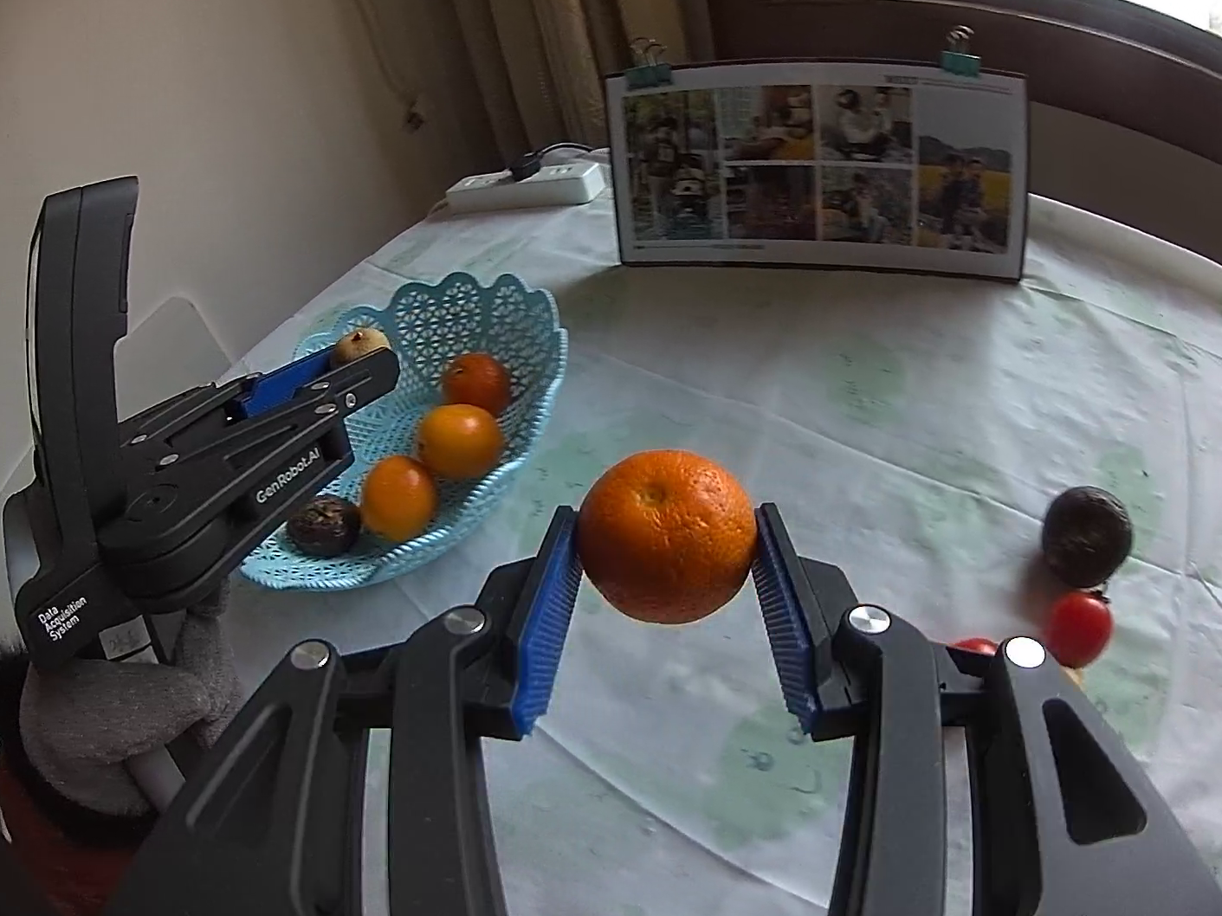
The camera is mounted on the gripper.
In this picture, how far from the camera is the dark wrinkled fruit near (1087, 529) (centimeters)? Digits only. 15.1
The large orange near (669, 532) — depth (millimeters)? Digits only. 101
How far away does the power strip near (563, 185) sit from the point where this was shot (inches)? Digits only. 19.5
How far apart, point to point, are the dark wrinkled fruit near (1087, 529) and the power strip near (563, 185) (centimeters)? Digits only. 50.1
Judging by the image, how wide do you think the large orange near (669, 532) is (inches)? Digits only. 1.5
